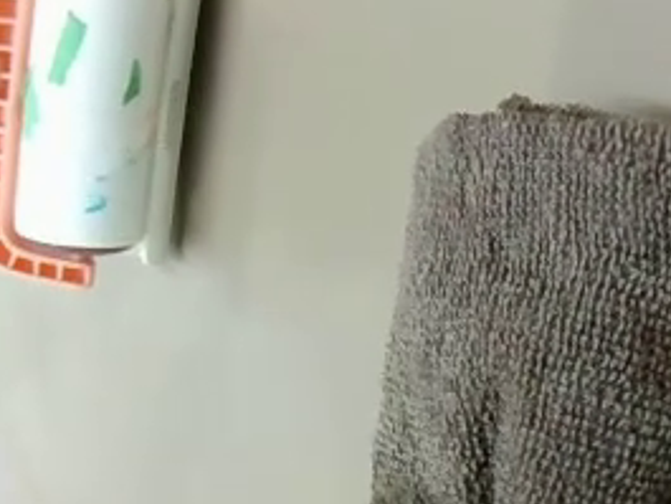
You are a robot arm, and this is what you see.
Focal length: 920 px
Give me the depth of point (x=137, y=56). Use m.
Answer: around 0.282 meters
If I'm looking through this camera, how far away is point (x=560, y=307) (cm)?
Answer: around 12.7 centimeters
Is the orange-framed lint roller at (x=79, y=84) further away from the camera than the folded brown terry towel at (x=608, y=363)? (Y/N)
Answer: Y
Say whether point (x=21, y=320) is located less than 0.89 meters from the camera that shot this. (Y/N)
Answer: Y
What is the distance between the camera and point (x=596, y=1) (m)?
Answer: around 0.174 meters
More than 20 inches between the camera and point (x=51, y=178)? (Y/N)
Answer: N
